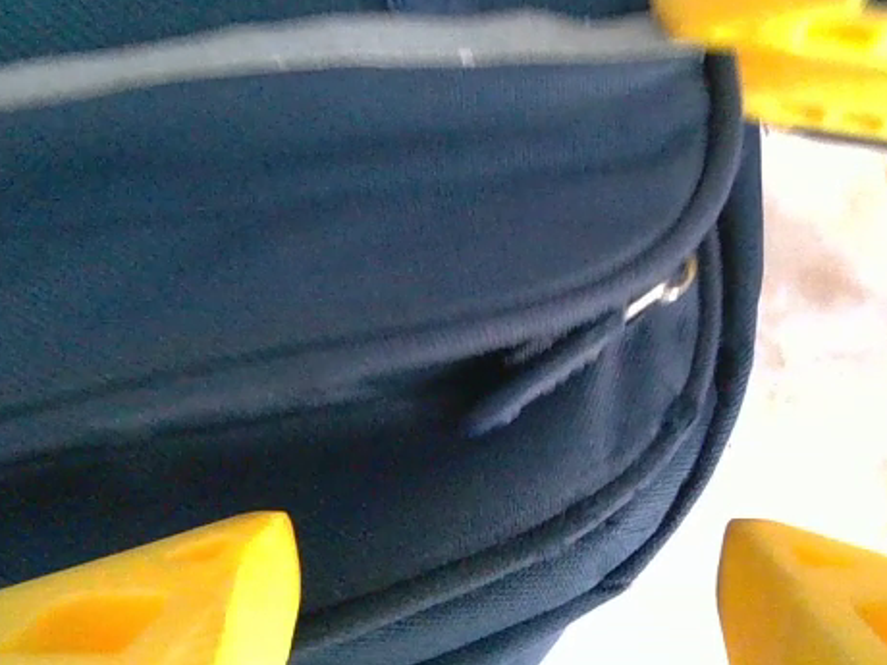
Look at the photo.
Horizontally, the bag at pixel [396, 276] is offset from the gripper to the left.
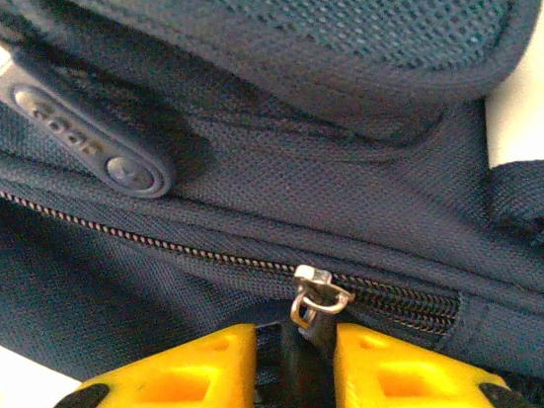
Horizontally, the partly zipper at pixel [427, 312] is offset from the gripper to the right.
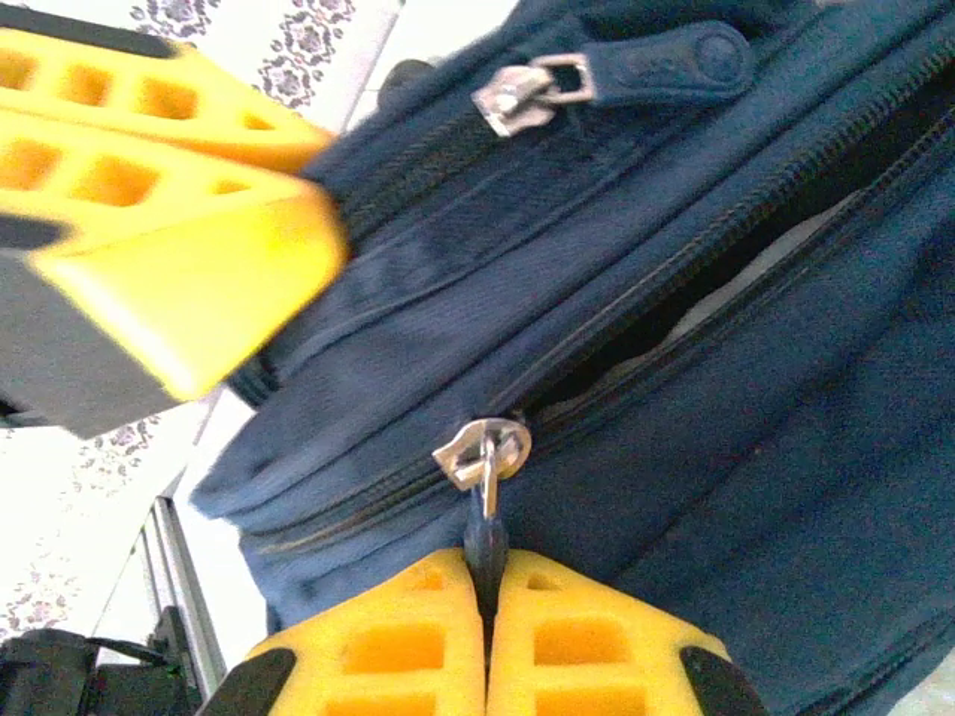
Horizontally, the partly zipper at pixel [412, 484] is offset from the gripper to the left.
